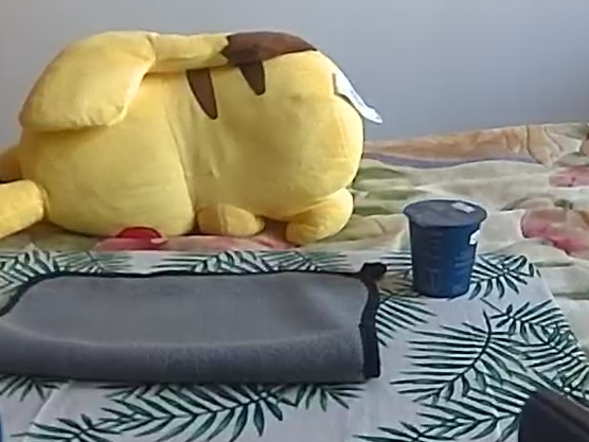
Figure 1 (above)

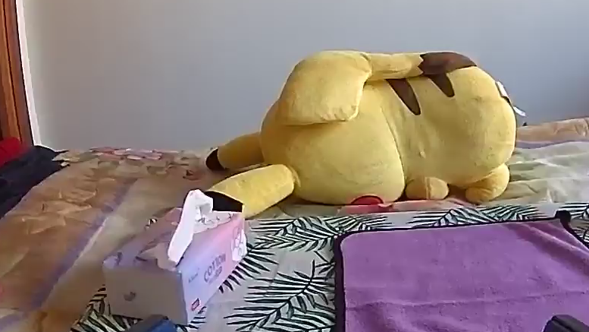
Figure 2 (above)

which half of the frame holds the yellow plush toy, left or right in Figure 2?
Right

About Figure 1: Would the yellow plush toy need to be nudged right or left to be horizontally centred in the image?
Right

